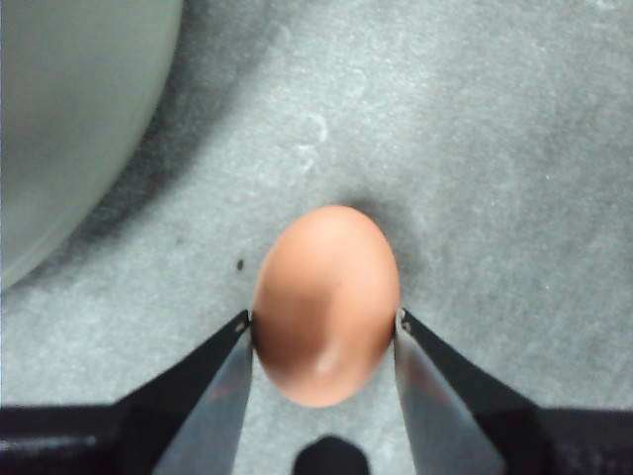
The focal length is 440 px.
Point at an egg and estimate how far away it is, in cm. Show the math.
Location: (326, 299)
Endpoints: (303, 403), (347, 207)
Apparent size = √((347 − 303)² + (403 − 207)²) = 201 px
Actual size ≈ 5.7 cm
Depth = focal length × actual size / apparent size = 440 × 5.7 / 201 = 12.5 cm
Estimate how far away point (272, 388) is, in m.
0.155
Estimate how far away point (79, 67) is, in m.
0.113
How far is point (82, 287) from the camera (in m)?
0.165
